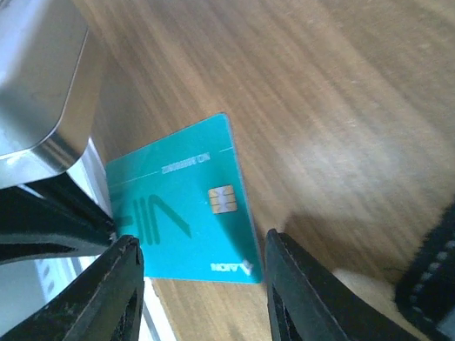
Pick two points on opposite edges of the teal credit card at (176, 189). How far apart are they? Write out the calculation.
Actual size ≈ 5.3 cm
Edge pixels: (164, 138), (197, 279)
Apparent size = √((197 − 164)² + (279 − 138)²) = 145 px
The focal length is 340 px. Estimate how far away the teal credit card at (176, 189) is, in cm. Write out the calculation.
Distance from the camera = focal length × actual size / apparent size = 340 × 5.3 / 145 = 12.4 cm
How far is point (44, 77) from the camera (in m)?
0.062
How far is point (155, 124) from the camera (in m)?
0.138
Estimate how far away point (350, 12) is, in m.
0.080
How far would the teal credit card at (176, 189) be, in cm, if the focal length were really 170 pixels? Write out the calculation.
Distance from the camera = focal length × actual size / apparent size = 170 × 5.3 / 145 = 6.2 cm
